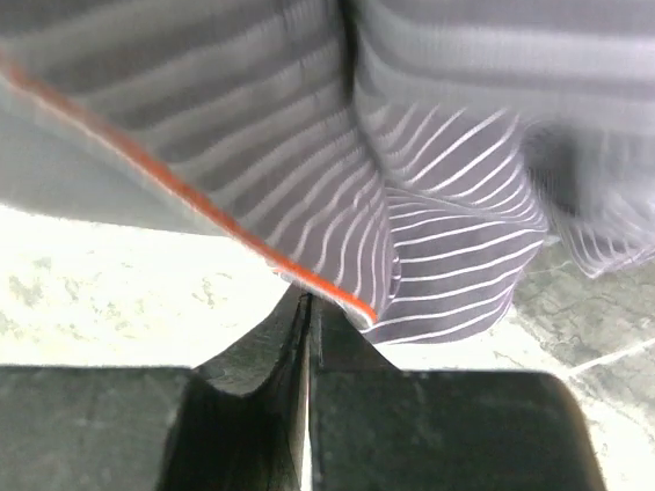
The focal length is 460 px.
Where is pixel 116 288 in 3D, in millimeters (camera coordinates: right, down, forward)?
(-148, 30, 319)

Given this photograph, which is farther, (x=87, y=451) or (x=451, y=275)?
(x=451, y=275)

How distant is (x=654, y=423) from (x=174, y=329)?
10.46 inches

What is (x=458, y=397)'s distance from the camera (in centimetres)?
3.3

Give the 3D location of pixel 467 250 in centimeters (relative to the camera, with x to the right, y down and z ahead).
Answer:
(4.8, 0.2, 15.6)

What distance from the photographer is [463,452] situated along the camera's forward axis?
3.0cm

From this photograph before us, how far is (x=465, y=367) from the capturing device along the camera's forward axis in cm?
23.1

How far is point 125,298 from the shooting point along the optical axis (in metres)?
0.316

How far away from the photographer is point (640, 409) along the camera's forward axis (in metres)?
0.202

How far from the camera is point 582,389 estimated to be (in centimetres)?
21.1

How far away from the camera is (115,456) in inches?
1.20

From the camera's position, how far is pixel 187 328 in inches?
11.66

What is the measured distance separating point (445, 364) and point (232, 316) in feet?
0.426

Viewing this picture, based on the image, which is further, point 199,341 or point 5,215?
point 5,215

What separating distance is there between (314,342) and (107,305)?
27.7cm

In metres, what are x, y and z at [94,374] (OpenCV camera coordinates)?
(-0.018, 0.010, 0.034)

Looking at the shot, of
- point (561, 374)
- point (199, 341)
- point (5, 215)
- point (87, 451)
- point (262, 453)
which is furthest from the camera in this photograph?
point (5, 215)

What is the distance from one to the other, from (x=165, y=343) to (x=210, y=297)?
0.162ft

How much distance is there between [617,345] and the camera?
20.5 cm

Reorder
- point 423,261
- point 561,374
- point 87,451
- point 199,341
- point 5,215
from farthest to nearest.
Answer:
point 5,215
point 199,341
point 561,374
point 423,261
point 87,451

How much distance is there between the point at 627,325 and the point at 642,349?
0.038 feet

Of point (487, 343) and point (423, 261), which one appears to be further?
point (487, 343)

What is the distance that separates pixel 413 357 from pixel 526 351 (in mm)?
56
